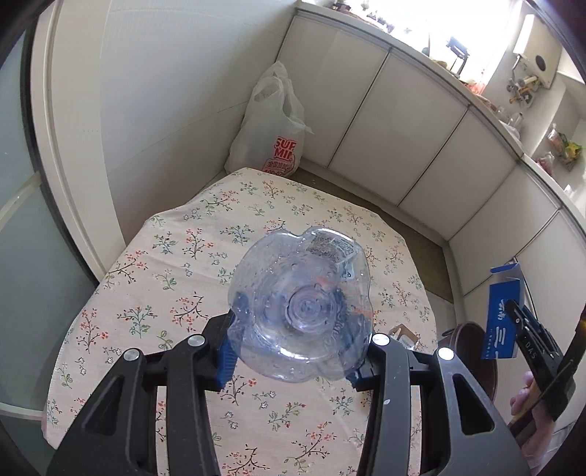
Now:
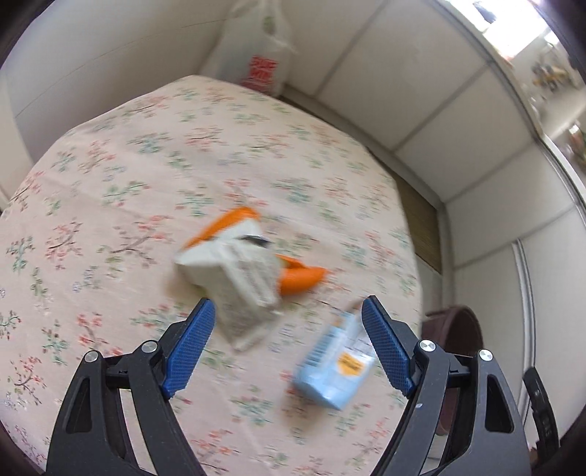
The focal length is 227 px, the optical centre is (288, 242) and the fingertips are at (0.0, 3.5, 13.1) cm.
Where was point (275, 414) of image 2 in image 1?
[356, 406]
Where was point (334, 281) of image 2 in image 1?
[377, 318]
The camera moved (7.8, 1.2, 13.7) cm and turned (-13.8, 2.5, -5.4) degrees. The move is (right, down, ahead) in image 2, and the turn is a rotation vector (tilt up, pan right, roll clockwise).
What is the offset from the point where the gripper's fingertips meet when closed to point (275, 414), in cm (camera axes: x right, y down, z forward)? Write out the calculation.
Match in image 1: (356, 406)
Lens distortion: too large to triangulate
Depth ≈ 17.1 cm
Right of the camera ≈ -1.2 cm
Down from the camera ≈ 16.6 cm
From the fingertips = (right, down, depth) - fingertips = (-1.2, 16.6, 17.1) - (0.0, 3.5, 13.1) = (-1.2, 13.1, 4.0) cm
Between the fingers? no
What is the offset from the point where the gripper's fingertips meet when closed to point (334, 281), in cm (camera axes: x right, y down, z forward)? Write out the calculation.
Match in image 1: (377, 318)
Lens distortion: too large to triangulate
Depth ≈ 25.8 cm
Right of the camera ≈ 5.4 cm
Down from the camera ≈ 4.6 cm
From the fingertips = (right, down, depth) - fingertips = (5.4, 4.6, 25.8) - (0.0, 3.5, 13.1) = (5.4, 1.1, 12.7) cm
Between the fingers? no
